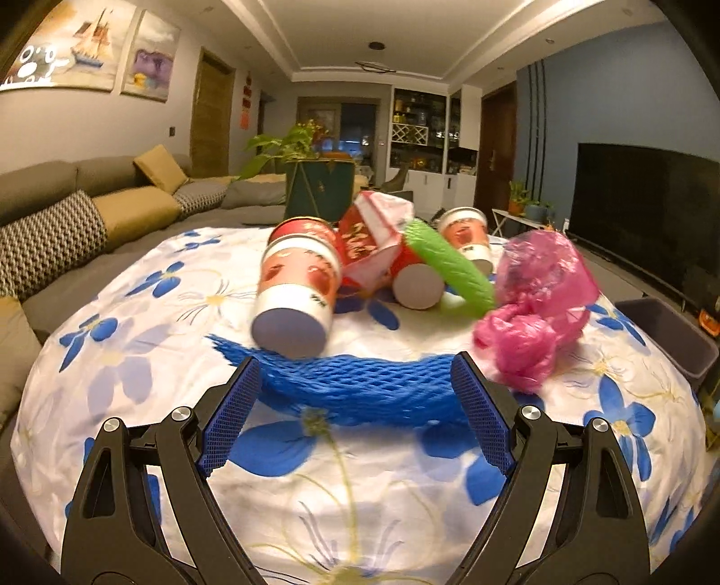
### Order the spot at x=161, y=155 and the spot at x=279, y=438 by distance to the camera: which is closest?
the spot at x=279, y=438

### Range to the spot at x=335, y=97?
roughly 401.7 centimetres

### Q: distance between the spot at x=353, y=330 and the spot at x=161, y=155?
roughly 196.2 centimetres

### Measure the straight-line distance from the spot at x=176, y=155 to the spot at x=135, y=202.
roughly 94.1 centimetres

